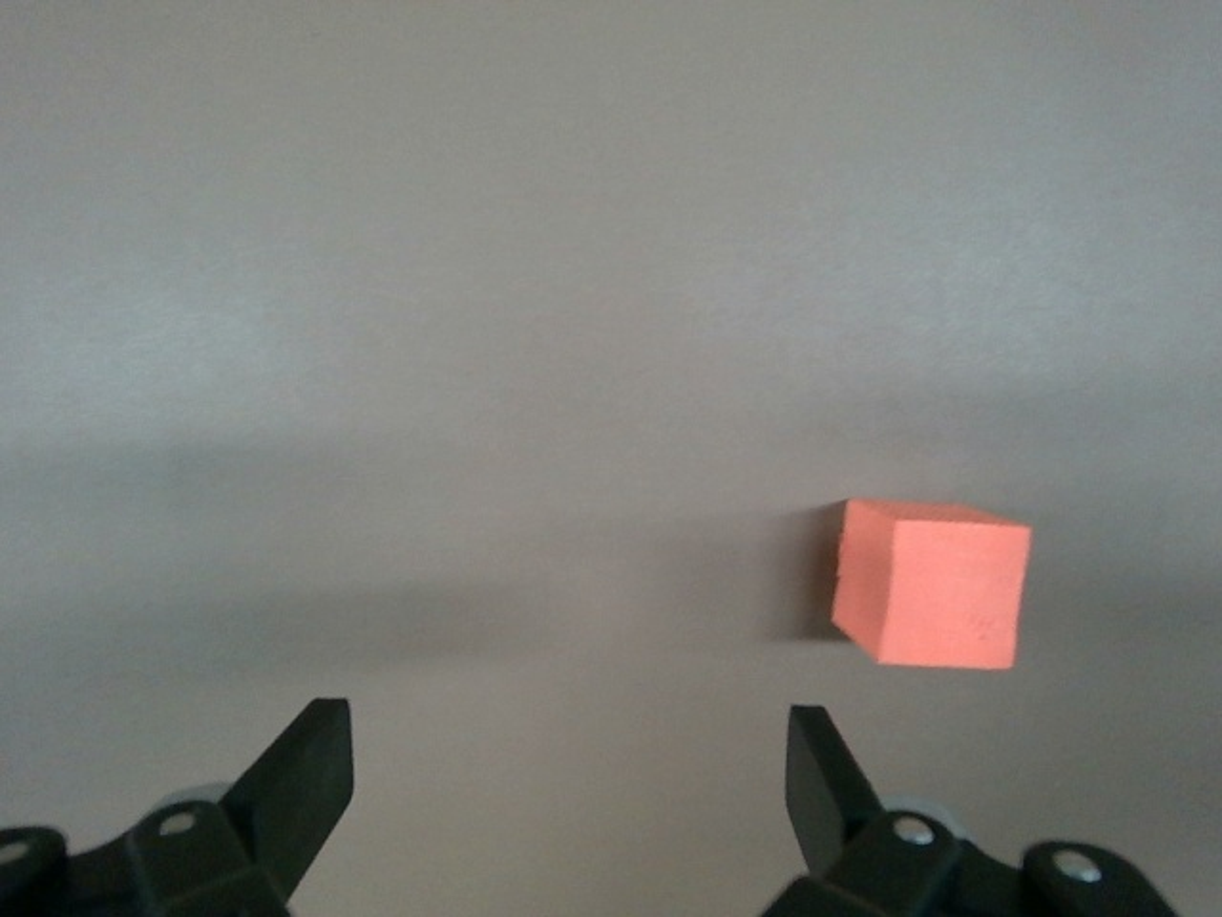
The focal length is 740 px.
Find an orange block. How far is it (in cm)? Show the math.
Position in the image: (930, 572)
Edges: (839, 574), (1021, 596)
Size in the image = sqrt((1021 - 839)^2 + (596 - 574)^2) = 183 px
True size ≈ 7.8 cm
Distance = focal length * true size / size in the image = 740 * 7.8 / 183 = 31.5 cm
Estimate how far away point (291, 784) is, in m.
0.124
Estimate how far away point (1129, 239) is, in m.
0.352
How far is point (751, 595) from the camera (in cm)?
36.7
